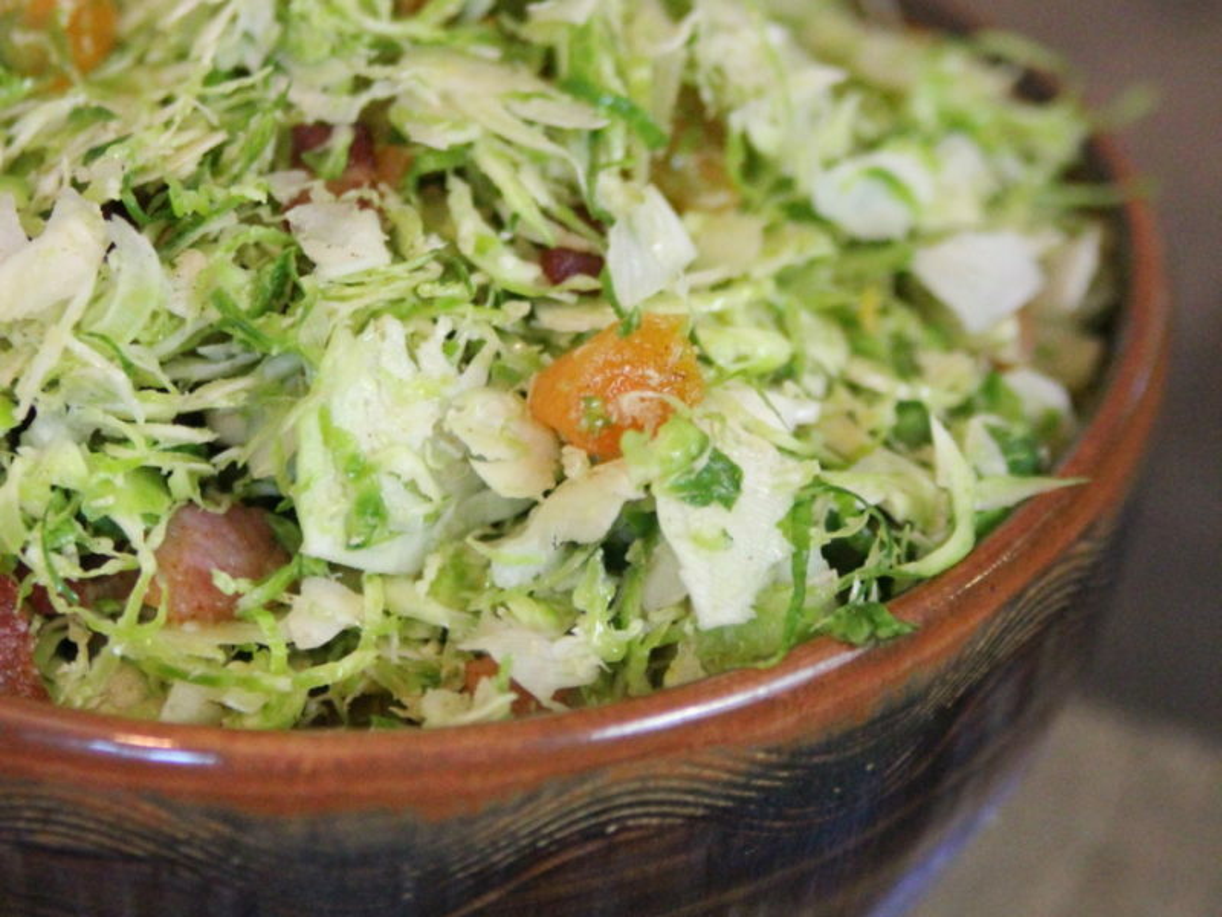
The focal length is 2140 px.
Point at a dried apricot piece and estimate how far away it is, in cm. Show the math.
Location: (617, 384)
Endpoints: (539, 421), (694, 347)
Size in the image = √((694 - 539)² + (421 - 347)²) = 172 px
True size ≈ 1.8 cm
Distance = focal length × true size / size in the image = 2140 × 1.8 / 172 = 22.4 cm
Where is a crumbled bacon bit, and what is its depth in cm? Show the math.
Location: (210, 554)
Endpoints: (150, 604), (266, 520)
Size in the image = √((266 - 150)² + (604 - 520)²) = 143 px
True size ≈ 1.5 cm
Distance = focal length × true size / size in the image = 2140 × 1.5 / 143 = 22.4 cm
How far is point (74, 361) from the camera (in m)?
0.226
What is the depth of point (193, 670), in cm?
22.2
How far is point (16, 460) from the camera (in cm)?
22.4
